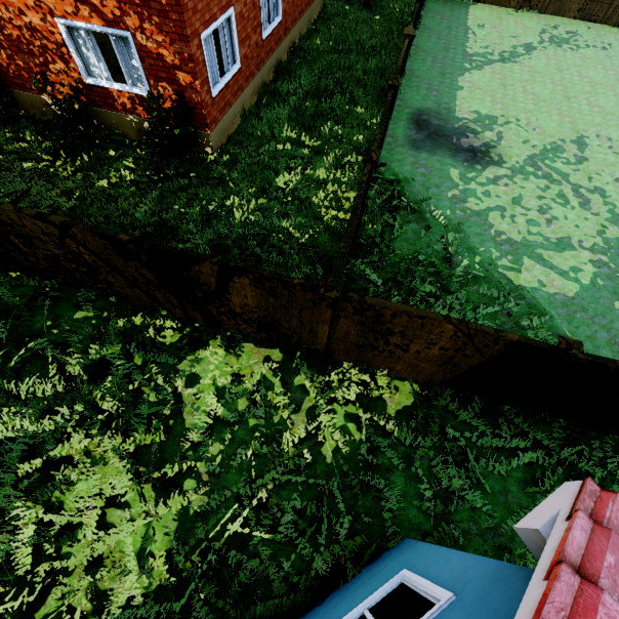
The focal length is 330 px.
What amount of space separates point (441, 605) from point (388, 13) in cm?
2203

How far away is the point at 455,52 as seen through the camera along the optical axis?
15.0 m

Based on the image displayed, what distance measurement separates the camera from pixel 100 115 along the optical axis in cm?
1007

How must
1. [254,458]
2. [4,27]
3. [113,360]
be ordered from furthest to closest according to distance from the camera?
[4,27], [113,360], [254,458]

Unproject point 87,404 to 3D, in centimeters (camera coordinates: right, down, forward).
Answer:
(-408, 175, 608)

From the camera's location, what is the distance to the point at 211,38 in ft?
27.9

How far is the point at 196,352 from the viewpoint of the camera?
22.3 ft

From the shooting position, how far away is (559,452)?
589 centimetres

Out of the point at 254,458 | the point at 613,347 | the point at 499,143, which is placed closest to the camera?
the point at 254,458

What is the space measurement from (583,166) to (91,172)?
15.5 m

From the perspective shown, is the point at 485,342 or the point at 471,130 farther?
the point at 471,130

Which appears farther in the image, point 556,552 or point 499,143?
point 499,143

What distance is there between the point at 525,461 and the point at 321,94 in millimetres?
12766

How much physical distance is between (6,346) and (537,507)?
29.5 feet

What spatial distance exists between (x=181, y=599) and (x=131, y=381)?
12.0ft

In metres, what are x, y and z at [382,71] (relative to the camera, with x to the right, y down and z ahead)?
(2.95, -9.55, 13.25)

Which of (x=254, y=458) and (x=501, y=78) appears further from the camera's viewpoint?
(x=501, y=78)

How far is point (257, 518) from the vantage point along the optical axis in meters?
5.32

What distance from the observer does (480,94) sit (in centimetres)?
1307

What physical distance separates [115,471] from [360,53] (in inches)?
663

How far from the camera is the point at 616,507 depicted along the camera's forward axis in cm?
218

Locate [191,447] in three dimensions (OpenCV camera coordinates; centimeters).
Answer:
(-212, 248, 588)

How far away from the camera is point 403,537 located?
17.2 feet
